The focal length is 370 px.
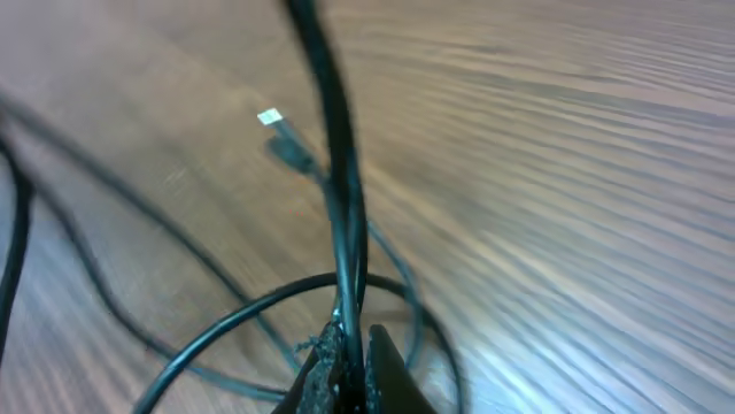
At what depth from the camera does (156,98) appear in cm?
35.6

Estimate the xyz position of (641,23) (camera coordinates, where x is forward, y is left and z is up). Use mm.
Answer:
(224, -167, 110)

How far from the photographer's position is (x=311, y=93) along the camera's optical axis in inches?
11.19

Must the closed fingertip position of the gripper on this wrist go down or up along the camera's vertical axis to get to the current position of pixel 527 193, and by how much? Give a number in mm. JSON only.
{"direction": "up", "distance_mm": 40}

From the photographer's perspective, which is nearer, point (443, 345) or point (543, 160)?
point (443, 345)

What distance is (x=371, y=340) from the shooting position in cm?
8.0

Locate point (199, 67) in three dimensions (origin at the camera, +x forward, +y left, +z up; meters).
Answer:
(0.365, 0.163, 0.135)

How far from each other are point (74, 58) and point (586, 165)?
0.605 metres

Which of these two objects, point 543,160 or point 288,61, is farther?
point 288,61

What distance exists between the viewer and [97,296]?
0.771ft

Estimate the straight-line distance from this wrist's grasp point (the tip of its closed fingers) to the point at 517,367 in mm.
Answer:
83

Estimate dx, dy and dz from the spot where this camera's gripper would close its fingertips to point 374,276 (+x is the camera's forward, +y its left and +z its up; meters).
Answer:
(0.089, -0.005, 0.000)

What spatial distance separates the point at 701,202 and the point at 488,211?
86 mm

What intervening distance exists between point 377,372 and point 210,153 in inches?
10.00

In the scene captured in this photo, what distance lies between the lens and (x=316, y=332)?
0.178 metres

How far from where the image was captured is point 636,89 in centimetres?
19.8

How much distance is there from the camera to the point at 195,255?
22.8cm

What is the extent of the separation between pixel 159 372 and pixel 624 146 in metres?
0.261

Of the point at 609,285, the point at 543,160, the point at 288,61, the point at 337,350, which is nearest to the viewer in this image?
the point at 337,350

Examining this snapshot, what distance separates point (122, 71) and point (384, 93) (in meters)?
0.336

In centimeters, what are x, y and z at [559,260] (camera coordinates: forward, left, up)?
(16.2, -8.5, -2.4)

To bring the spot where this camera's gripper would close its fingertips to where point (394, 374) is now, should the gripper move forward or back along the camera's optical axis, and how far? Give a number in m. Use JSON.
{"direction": "back", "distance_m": 0.029}

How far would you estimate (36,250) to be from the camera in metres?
0.280

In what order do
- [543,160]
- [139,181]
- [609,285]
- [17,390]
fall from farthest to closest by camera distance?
[139,181]
[17,390]
[543,160]
[609,285]

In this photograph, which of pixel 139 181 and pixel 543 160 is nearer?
pixel 543 160

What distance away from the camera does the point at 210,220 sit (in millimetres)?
241

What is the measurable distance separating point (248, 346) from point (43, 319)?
0.159 metres
